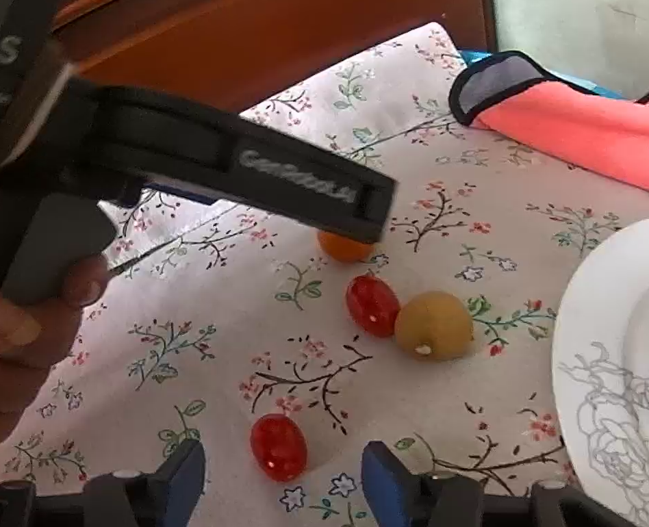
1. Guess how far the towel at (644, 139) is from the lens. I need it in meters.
0.249 meters
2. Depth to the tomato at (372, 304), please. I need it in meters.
0.209 meters
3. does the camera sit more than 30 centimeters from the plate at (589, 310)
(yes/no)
No
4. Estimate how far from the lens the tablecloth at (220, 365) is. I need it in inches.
8.7 inches
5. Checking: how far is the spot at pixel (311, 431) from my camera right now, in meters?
0.188 meters
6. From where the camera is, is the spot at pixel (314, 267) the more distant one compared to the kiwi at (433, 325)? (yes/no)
Yes
